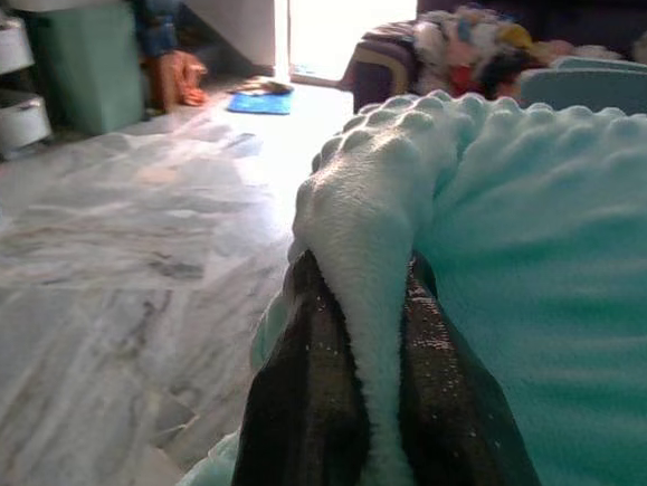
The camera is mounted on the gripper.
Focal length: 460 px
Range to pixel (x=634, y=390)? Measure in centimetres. 8.6
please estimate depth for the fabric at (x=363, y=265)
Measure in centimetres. 6.9
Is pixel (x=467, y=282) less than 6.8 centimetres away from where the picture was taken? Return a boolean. False
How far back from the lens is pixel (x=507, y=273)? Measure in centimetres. 10.6
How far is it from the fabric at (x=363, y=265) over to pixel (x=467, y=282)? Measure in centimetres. 5.0
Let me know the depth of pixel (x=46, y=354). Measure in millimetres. 1126
